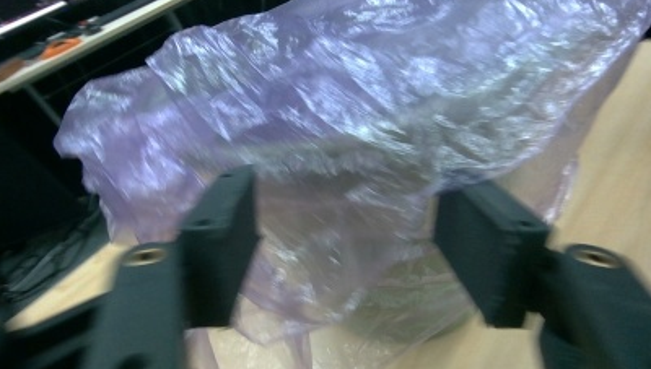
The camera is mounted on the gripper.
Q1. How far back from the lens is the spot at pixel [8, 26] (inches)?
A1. 54.0

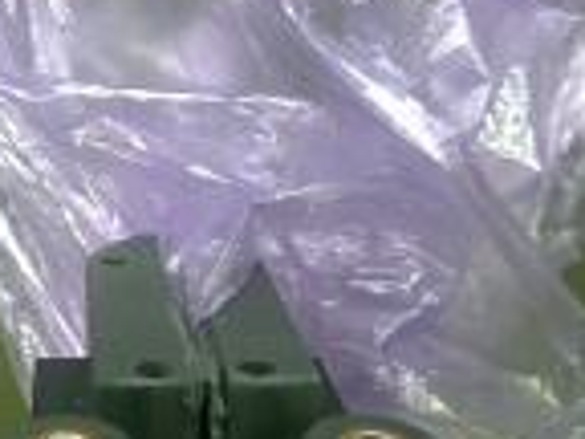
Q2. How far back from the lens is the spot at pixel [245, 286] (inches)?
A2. 3.9

